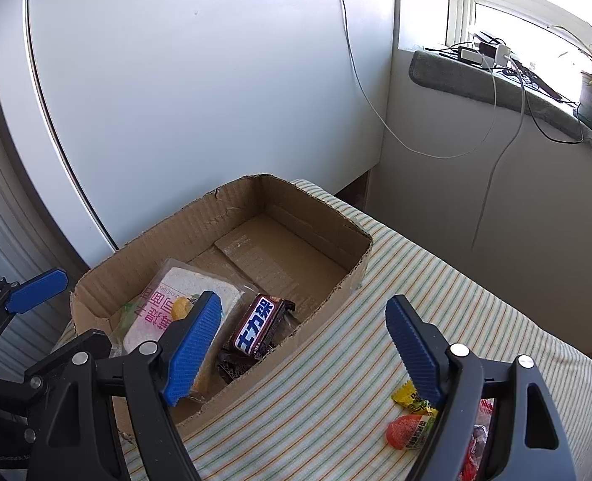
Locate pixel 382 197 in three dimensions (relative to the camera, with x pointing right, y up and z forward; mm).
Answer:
(246, 121, 701)

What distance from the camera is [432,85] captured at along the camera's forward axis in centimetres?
41.5

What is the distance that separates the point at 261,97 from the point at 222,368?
0.31m

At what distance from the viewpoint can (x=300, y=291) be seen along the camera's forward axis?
24.8 centimetres

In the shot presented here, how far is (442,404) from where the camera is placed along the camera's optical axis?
0.05 m

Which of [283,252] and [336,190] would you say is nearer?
[283,252]

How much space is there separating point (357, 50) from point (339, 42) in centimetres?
5.5

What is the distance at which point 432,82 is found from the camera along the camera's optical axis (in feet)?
1.35

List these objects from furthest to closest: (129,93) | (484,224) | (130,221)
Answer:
1. (484,224)
2. (130,221)
3. (129,93)

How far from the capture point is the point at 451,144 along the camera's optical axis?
0.46 m

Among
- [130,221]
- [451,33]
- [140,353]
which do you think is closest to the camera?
[140,353]

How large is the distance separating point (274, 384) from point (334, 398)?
5.0 cm

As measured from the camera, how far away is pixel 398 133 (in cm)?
55.1

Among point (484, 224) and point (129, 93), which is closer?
point (129, 93)

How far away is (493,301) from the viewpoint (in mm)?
222

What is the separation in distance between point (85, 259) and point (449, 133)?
0.66 meters

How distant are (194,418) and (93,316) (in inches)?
6.52

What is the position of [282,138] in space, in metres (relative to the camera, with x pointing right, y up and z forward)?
(-0.020, 0.152, 0.364)

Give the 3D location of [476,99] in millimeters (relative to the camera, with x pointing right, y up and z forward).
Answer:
(359, 276, 362)

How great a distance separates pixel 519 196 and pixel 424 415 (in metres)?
0.50

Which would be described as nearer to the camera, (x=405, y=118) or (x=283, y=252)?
(x=283, y=252)

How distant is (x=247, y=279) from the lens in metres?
0.26

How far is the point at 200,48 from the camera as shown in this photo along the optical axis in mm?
201
